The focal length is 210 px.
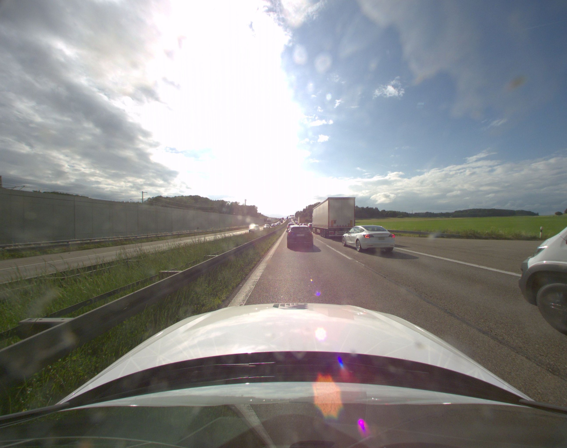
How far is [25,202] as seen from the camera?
784 inches

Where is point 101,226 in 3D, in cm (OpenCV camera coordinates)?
(-2446, 53, 2795)

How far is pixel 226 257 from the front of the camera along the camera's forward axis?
651cm

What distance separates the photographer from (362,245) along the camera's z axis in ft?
36.4

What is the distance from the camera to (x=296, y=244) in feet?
45.8

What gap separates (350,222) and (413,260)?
38.5ft

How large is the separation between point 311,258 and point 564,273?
7.05 metres

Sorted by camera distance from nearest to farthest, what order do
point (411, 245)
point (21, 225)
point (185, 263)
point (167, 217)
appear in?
point (185, 263) < point (411, 245) < point (21, 225) < point (167, 217)

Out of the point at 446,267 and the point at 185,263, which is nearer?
the point at 185,263

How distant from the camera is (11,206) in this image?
18.9 meters

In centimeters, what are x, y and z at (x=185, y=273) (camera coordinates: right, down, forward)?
(-186, 91, 386)

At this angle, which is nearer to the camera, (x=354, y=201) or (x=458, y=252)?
(x=458, y=252)

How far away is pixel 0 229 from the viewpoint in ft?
59.5

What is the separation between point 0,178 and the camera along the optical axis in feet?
141

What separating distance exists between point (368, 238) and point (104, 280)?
10.3 metres

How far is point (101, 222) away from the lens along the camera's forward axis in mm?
27862

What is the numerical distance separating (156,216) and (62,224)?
16294 millimetres

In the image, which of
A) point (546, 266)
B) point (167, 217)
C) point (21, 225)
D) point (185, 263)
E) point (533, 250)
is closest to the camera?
point (546, 266)

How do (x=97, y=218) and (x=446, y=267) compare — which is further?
(x=97, y=218)

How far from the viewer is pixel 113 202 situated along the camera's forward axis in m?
29.9

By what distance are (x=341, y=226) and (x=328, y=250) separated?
857 cm

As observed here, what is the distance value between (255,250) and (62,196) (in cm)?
2727

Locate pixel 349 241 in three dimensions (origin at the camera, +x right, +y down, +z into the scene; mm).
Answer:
(3863, 1167, 13313)
